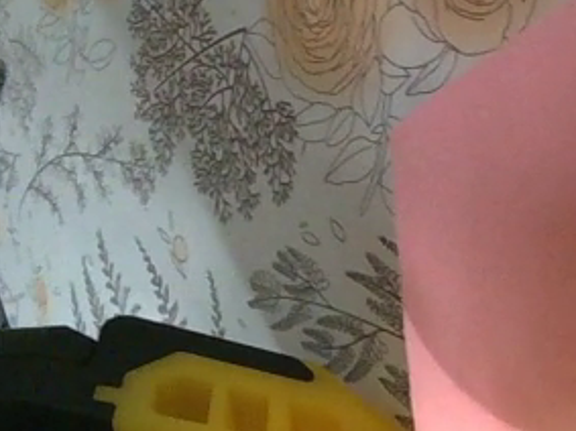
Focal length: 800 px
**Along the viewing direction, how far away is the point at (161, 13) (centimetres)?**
about 21.5 centimetres

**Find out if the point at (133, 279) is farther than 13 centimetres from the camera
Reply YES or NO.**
YES

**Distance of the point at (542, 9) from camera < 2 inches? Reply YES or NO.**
NO

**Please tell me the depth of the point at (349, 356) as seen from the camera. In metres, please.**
about 0.165 metres

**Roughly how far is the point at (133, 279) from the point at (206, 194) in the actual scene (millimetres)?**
about 58 millimetres

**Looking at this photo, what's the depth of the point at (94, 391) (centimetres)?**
about 13.7 centimetres

